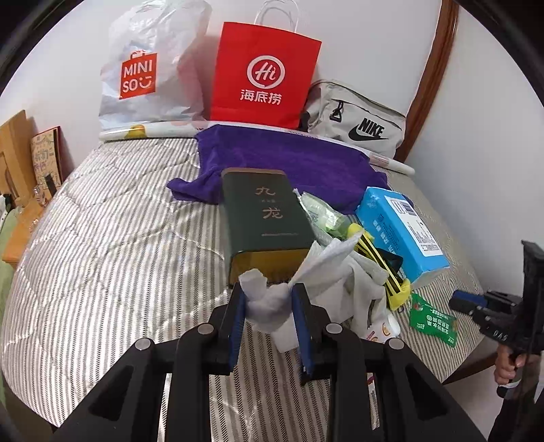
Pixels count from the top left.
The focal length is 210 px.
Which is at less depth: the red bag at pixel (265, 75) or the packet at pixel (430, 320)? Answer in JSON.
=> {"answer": "packet"}
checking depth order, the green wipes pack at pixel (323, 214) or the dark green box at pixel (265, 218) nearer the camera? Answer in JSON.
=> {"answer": "dark green box"}
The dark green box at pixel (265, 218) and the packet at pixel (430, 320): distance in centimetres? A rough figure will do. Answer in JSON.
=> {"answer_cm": 27}
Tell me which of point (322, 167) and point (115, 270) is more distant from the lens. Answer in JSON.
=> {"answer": "point (322, 167)"}
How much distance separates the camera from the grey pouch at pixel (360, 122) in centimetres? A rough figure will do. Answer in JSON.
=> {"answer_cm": 46}
